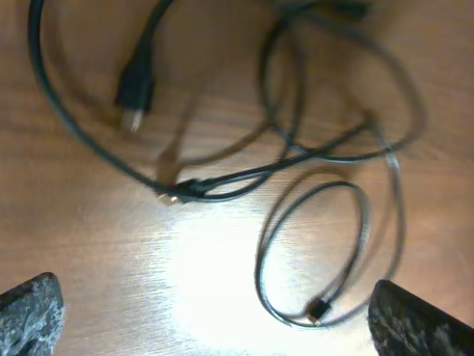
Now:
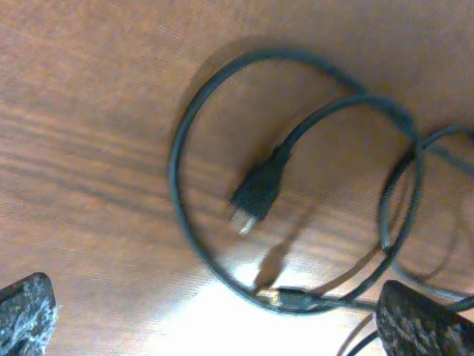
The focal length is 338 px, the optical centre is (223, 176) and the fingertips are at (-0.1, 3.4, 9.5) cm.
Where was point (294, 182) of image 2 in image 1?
[167, 75]
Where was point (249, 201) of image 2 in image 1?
[129, 96]
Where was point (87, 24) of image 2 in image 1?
out of view
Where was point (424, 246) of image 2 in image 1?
[317, 123]
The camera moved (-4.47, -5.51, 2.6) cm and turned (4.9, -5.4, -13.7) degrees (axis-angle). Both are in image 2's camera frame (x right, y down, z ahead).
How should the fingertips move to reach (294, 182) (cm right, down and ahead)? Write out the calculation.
Same point in image 1: (167, 75)
Lens distortion: small
Corrected for the turn = (167, 75) rotated by (-4.9, 5.4, 13.7) degrees = (221, 100)
Parallax in y = 100 - 182 = -82 px
Pixels from centre = 100 - 176 = -76 px
Depth = (focal length · move down - pixels from centre · move ahead) / parallax = (338 · (-5.51) - (-76) · 2.6) / (-82) = (-1862.38 - (-197.6)) / (-82) = -1664.78 / (-82) = 20.3 cm
Right of the camera = (x - centre x) · depth / focal length = (294 - 223) · 20.3 / 338 = 4.3 cm
Down from the camera = (y - centre y) · depth / focal length = (182 - 176) · 20.3 / 338 = 0.4 cm
Offset = (right, down, depth) - fingertips = (4.3, 0.4, 20.3) - (-0.1, 3.4, 9.5) = (4.4, -3.0, 10.8) cm
Is that point where the fingertips would close? no
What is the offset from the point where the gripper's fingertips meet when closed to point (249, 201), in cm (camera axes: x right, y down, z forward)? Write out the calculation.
Same point in image 1: (129, 96)
Lens distortion: small
Corrected for the turn = (129, 96) rotated by (-4.9, 5.4, 13.7) degrees = (181, 112)
Parallax in y = 112 - 201 = -89 px
Pixels from centre = 112 - 176 = -64 px
Depth = (focal length · move down - pixels from centre · move ahead) / parallax = (338 · (-5.51) - (-64) · 2.6) / (-89) = (-1862.38 - (-166.4)) / (-89) = -1695.98 / (-89) = 19.1 cm
Right of the camera = (x - centre x) · depth / focal length = (249 - 223) · 19.1 / 338 = 1.5 cm
Down from the camera = (y - centre y) · depth / focal length = (201 - 176) · 19.1 / 338 = 1.4 cm
Offset = (right, down, depth) - fingertips = (1.5, 1.4, 19.1) - (-0.1, 3.4, 9.5) = (1.6, -2.0, 9.6) cm
Is that point where the fingertips would close? no
